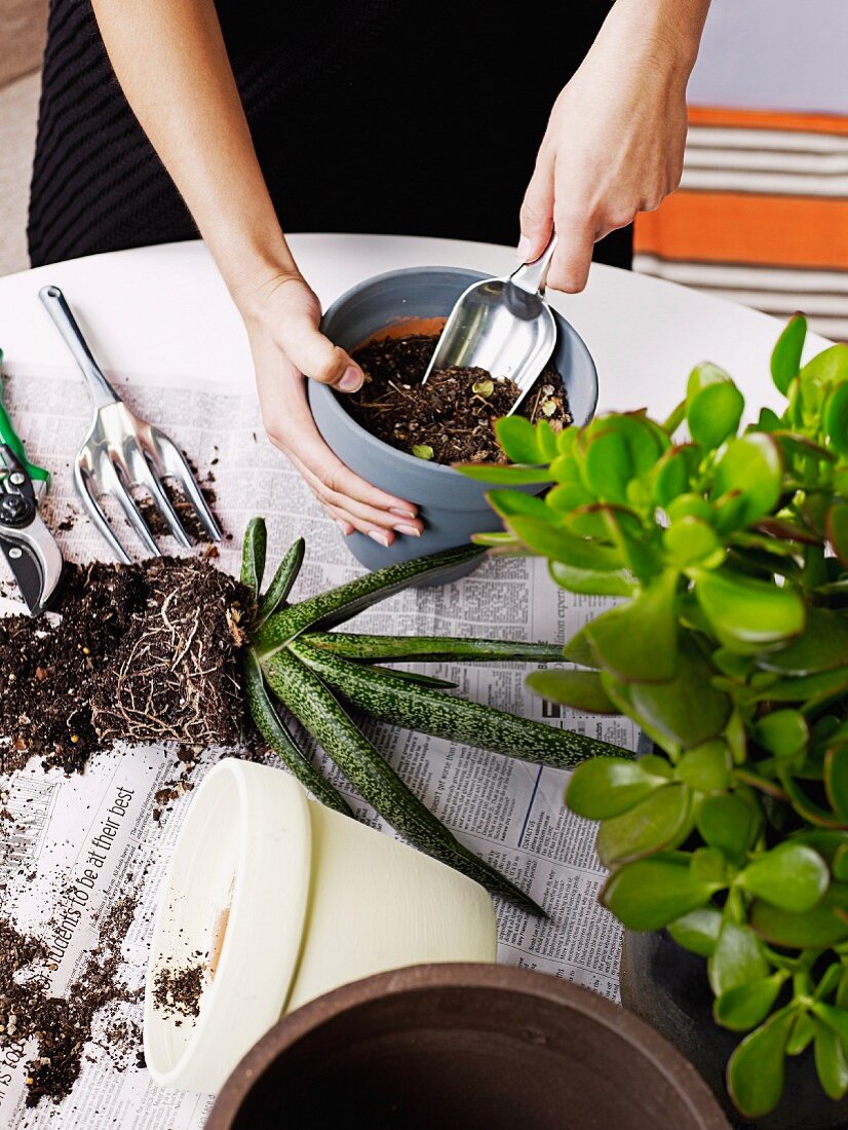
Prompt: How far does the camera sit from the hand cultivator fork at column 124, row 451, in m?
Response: 0.884

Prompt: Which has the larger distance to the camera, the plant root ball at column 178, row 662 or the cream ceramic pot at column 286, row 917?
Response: plant root ball

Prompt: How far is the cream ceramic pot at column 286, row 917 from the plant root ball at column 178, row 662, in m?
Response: 0.191

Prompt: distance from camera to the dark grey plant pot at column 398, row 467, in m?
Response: 0.765

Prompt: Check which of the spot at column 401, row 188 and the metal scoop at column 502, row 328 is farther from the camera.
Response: spot at column 401, row 188

